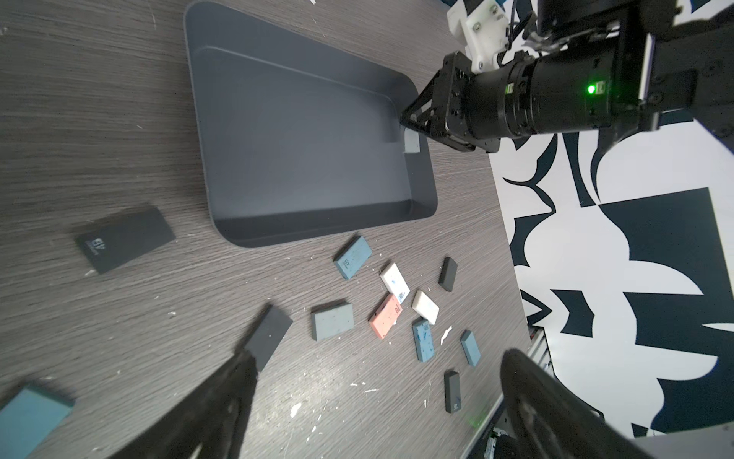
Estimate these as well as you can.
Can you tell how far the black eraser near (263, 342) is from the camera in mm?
219 mm.
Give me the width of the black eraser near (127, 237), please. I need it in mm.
30 mm.
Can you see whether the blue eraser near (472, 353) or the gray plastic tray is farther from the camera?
The blue eraser.
